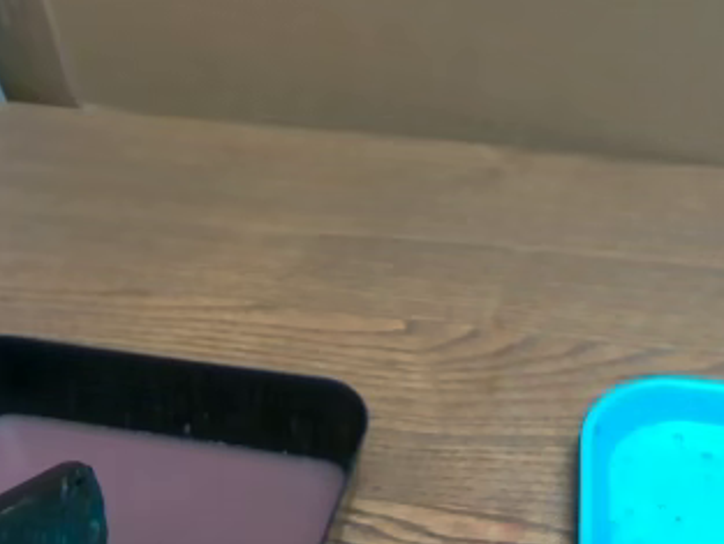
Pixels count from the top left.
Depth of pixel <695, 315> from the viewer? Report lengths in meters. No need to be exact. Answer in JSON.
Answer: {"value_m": 0.40}
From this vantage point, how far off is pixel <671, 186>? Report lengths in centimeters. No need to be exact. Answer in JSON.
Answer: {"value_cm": 54}
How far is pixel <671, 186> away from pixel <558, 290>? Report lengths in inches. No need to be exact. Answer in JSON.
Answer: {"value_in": 7}
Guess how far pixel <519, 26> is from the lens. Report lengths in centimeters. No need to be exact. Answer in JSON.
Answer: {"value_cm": 55}
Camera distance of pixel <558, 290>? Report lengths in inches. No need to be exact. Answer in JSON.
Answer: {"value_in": 17}
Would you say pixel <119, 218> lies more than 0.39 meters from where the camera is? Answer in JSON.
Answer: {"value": true}
